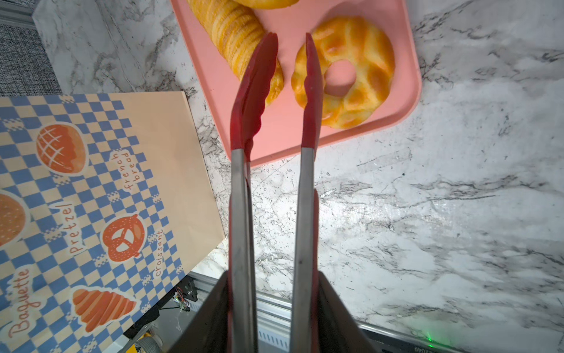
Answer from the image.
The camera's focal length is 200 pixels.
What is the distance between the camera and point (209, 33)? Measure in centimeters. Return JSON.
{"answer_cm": 26.3}
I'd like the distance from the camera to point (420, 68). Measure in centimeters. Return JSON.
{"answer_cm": 19.6}
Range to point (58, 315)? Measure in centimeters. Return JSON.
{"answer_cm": 19.8}
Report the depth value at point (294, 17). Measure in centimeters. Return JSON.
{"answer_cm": 23.3}
